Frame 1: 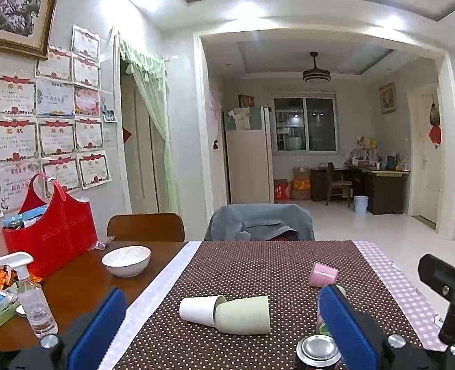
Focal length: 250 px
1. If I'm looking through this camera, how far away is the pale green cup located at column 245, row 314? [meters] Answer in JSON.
{"estimate_m": 0.421}
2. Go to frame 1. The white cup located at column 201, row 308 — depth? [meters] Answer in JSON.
{"estimate_m": 0.460}
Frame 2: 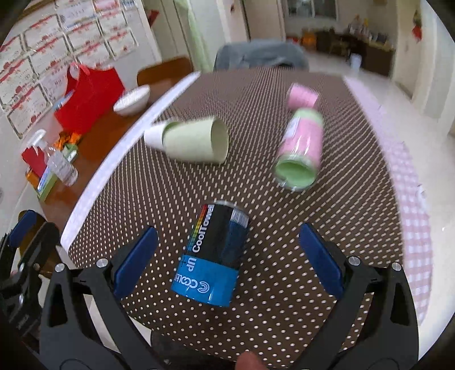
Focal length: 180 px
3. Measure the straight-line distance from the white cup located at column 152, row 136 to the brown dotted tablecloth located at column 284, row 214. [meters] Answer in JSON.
{"estimate_m": 0.290}
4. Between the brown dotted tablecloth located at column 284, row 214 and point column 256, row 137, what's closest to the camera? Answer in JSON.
{"estimate": "brown dotted tablecloth located at column 284, row 214"}
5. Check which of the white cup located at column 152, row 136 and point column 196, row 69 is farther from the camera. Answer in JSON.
{"estimate": "point column 196, row 69"}
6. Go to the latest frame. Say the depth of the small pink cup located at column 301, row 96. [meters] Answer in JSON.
{"estimate_m": 0.330}
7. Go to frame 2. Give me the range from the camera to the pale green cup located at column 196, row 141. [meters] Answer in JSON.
{"estimate_m": 0.269}
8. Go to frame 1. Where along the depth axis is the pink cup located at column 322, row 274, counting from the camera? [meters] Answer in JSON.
{"estimate_m": 0.571}
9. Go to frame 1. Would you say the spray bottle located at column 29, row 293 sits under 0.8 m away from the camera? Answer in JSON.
{"estimate": true}
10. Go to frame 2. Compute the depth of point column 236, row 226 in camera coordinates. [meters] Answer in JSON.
{"estimate_m": 0.180}
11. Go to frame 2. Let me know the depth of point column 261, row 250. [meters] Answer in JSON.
{"estimate_m": 0.208}
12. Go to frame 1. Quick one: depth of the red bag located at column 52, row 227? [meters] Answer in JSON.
{"estimate_m": 0.768}
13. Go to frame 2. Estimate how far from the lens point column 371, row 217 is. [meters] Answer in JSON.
{"estimate_m": 0.192}
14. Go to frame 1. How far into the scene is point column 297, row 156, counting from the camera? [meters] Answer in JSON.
{"estimate_m": 5.115}
